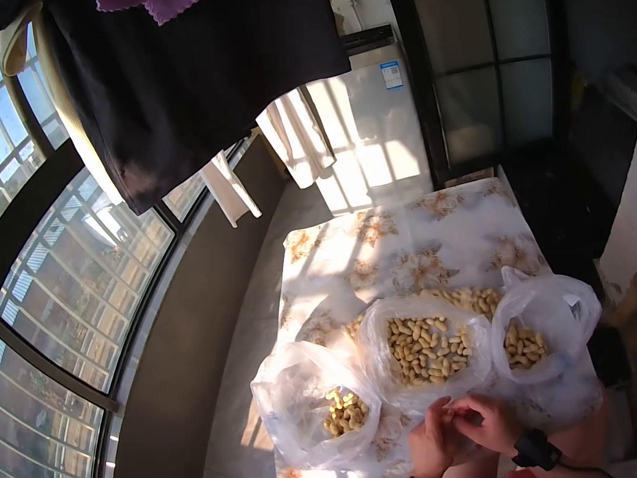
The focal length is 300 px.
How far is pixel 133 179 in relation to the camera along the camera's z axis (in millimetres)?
360

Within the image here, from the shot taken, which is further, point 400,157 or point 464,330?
point 400,157

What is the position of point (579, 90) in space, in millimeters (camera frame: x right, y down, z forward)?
(1444, -905, 1084)

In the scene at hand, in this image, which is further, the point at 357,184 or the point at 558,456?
the point at 357,184

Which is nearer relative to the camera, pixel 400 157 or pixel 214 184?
pixel 214 184

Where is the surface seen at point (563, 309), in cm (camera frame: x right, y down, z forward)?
(43.8, 12.8, 39.9)

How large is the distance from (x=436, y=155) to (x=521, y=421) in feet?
3.913

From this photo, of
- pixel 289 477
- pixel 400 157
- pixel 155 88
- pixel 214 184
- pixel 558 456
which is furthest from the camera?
pixel 400 157

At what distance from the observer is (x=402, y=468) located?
0.368 metres

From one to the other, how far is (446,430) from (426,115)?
1140mm

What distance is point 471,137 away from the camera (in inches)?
46.75

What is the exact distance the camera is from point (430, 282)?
0.576 meters

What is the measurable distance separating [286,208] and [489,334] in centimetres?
171.8

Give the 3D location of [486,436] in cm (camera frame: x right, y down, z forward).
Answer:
(22.1, 27.9, 30.2)

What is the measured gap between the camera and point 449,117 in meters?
1.163

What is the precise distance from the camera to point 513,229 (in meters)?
0.564

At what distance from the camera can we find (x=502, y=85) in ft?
3.409

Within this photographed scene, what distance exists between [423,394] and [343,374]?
0.150 m

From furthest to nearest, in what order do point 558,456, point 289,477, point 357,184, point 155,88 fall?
point 357,184 > point 289,477 > point 155,88 > point 558,456

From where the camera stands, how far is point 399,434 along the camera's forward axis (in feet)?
1.321

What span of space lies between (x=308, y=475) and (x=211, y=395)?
94.9 centimetres

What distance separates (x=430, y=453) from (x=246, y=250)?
58.92 inches

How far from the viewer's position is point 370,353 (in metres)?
0.468
